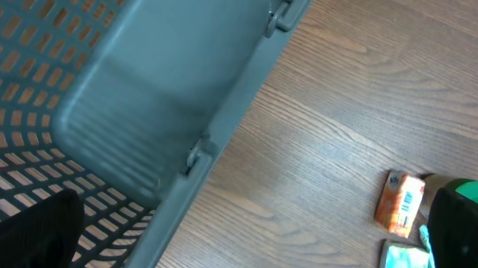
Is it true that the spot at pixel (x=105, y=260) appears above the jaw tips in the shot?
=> no
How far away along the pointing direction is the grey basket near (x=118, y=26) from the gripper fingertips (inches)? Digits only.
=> 15.5
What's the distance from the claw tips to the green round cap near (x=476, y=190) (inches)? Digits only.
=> 14.7
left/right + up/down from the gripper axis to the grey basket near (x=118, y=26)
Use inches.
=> 7.7 left; 1.4 down
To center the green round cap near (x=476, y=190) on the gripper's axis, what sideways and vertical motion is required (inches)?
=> 10.4 right; 6.9 down
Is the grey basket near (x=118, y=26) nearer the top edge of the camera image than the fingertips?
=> yes
